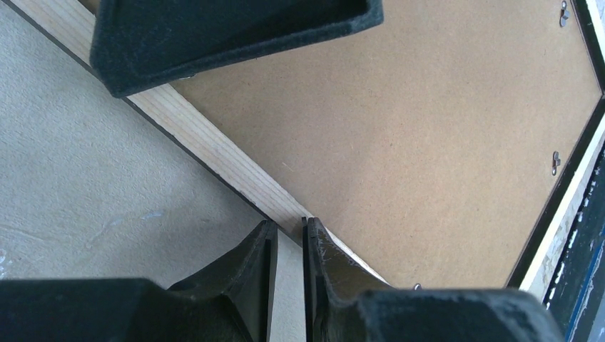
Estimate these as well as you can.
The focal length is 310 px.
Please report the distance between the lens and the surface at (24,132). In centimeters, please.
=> ~11.2 centimeters
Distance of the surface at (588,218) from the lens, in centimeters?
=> ~35.0 centimeters
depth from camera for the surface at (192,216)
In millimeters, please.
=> ~143 millimeters
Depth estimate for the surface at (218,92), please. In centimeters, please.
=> ~13.6 centimeters
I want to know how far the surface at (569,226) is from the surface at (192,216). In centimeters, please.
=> ~39.6 centimeters
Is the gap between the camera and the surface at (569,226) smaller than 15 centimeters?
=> no
